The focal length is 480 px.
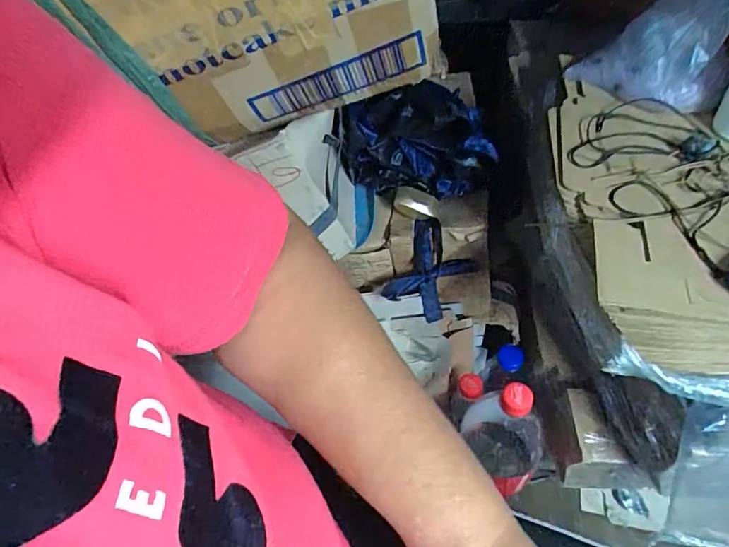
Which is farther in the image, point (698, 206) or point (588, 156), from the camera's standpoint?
point (588, 156)

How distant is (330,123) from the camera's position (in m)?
0.48

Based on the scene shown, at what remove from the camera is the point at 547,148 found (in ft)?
1.57

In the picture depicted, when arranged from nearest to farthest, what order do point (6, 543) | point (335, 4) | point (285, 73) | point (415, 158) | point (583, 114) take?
point (6, 543) < point (335, 4) < point (285, 73) < point (583, 114) < point (415, 158)

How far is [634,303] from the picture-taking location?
34.5 cm

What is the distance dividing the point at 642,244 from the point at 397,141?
0.26m

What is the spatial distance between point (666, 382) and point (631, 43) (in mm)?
336

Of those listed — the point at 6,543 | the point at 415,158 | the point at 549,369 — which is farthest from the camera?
the point at 549,369

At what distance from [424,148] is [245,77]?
0.20 metres

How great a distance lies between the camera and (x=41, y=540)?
0.11m

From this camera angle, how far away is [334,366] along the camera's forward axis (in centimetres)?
23.8

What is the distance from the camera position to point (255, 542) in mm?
169

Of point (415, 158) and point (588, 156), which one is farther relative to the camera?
point (415, 158)

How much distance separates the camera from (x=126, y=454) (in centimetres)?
13.3

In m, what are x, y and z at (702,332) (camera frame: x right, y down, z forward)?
(0.238, 0.042, 0.339)

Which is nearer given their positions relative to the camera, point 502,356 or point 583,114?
point 583,114

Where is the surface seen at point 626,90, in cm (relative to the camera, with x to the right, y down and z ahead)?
(25.5, -17.8, 46.8)

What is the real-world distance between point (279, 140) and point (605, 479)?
0.52m

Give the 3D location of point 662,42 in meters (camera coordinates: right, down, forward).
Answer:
(0.280, -0.218, 0.453)

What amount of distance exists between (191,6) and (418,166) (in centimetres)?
27.8

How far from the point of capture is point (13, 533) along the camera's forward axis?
0.357 feet

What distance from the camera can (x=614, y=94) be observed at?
48.1 cm

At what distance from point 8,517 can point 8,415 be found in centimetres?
2.2
